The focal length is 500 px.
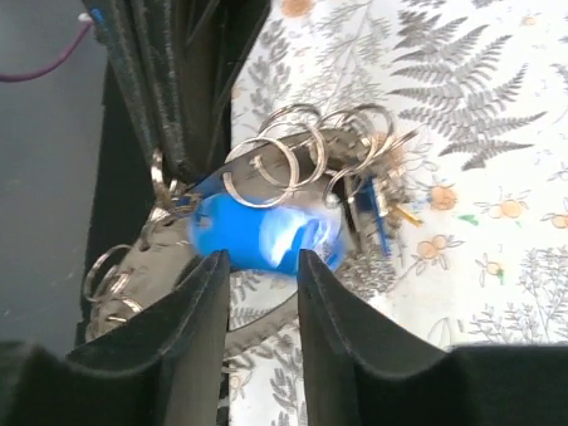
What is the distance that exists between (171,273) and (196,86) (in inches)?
2.49

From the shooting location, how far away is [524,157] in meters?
0.338

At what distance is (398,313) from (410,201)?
0.078 metres

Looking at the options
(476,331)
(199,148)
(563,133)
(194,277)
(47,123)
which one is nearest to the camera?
(194,277)

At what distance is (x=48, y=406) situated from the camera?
1.43 inches

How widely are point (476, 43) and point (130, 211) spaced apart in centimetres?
30.6

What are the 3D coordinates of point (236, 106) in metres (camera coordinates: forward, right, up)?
(0.417, -0.040, 0.091)

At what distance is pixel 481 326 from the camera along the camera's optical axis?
1.006 feet

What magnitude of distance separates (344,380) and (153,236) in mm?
115

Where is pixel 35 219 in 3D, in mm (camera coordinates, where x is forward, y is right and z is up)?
(430, -221, -6)

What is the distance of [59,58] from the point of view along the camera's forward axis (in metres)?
0.497

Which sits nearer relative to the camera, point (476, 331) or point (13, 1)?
point (476, 331)

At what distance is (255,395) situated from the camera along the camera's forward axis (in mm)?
325

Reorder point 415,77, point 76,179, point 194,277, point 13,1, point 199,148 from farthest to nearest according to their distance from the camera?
1. point 13,1
2. point 76,179
3. point 415,77
4. point 199,148
5. point 194,277

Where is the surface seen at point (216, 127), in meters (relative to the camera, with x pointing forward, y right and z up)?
(0.155, -0.021, 0.027)

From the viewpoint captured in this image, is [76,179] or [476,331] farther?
[76,179]

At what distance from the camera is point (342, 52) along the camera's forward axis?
41.0cm

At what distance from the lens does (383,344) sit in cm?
7.9

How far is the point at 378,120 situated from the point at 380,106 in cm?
1.0

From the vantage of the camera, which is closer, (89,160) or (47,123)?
(89,160)

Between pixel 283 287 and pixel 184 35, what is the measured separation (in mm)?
236

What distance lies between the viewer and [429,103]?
0.372m

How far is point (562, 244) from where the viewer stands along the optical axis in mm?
312
